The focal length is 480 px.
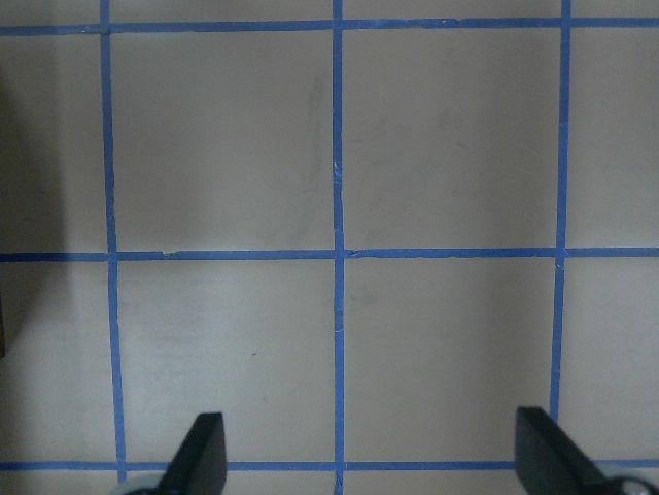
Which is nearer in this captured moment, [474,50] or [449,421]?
[474,50]

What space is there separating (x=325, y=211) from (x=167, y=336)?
0.22m

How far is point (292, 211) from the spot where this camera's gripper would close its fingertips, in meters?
0.37

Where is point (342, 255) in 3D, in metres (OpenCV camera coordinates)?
(0.012, 0.008, 0.519)

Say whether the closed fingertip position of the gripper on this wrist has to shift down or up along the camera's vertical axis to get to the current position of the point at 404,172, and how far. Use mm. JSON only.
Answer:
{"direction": "up", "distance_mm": 137}

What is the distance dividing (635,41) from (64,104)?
1.988 feet

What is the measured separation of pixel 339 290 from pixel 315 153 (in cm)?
15.0

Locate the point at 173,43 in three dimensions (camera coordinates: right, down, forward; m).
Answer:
(-0.166, -0.213, 0.502)

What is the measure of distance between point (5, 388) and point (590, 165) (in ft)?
2.25

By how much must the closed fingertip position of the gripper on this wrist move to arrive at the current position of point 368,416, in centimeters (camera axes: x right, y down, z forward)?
(2.9, 13.0, 37.3)

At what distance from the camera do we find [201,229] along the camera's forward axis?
518mm

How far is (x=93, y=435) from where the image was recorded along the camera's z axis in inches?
21.20

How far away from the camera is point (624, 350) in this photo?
0.53 metres

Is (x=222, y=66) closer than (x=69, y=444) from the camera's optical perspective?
Yes

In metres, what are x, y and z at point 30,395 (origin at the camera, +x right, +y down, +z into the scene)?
(-0.338, 0.166, 0.535)

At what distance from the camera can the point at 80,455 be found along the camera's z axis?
541 millimetres

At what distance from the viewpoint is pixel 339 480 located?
0.54 m

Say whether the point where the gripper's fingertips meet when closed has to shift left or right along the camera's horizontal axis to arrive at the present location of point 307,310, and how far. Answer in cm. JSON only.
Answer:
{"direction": "left", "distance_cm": 3.8}

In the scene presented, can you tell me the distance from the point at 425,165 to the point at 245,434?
0.36 metres

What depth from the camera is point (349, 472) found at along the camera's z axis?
0.54 metres

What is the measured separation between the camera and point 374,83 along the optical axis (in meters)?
0.50

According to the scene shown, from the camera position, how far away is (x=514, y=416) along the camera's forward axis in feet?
1.75

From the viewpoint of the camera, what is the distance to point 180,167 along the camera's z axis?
1.681 feet

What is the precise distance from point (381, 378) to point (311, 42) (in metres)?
0.37
